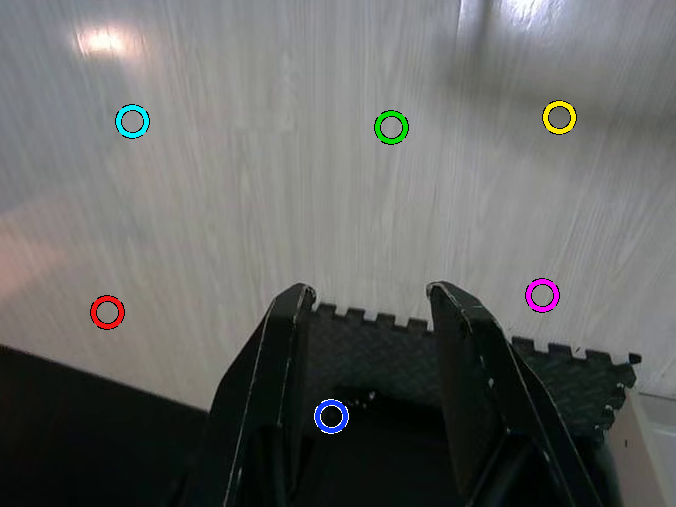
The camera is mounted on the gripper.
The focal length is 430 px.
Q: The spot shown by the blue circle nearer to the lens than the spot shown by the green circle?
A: nope
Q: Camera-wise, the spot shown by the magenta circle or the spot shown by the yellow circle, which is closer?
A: the spot shown by the yellow circle
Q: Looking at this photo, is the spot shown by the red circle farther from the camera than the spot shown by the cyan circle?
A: yep
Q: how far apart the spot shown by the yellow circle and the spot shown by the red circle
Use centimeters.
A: 91.1 centimetres
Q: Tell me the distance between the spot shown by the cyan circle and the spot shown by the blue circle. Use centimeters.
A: 62.3 centimetres
